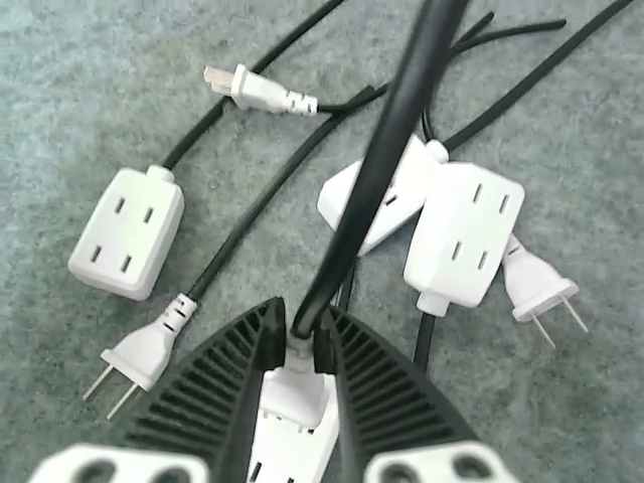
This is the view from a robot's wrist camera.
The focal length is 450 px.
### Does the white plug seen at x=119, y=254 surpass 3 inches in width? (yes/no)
no

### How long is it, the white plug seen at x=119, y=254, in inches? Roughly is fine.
2 inches

